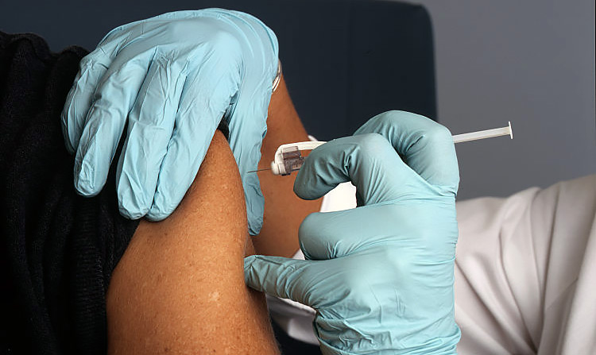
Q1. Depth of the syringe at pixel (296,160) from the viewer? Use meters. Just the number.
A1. 0.434

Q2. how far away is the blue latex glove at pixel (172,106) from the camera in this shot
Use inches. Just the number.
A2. 16.6

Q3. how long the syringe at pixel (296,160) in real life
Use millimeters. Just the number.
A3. 153

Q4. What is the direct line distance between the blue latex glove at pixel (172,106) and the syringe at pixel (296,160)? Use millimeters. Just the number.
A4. 77

